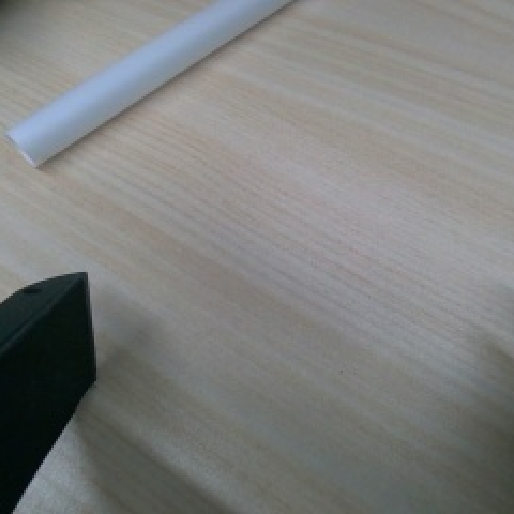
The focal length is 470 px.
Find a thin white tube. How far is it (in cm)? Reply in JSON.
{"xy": [95, 101], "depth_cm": 12.3}
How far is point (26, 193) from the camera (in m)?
0.12
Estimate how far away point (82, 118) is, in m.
0.12
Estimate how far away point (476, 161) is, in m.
0.12
